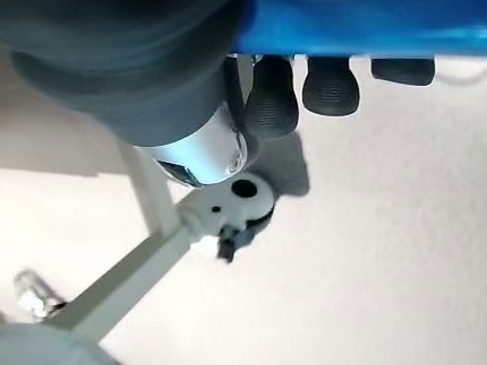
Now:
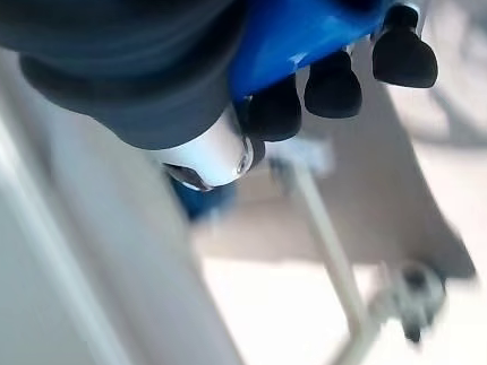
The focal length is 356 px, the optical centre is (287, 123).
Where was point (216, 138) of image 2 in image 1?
on the gripper
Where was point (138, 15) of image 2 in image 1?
on the gripper
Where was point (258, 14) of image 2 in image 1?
moved
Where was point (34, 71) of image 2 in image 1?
on the gripper
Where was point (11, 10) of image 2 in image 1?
on the gripper
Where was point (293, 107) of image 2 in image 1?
on the gripper
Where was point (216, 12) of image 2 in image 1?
on the gripper
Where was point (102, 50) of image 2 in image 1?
on the gripper
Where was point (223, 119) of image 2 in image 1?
on the gripper
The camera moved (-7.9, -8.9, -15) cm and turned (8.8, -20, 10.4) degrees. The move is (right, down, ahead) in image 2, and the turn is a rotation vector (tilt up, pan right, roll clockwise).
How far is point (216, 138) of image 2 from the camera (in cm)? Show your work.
Match in image 1: it moves with the camera, so can't triangulate
Depth by eye ~ 9.9 cm
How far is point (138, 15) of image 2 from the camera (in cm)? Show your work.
Match in image 1: it moves with the camera, so can't triangulate
Depth by eye ~ 5.3 cm
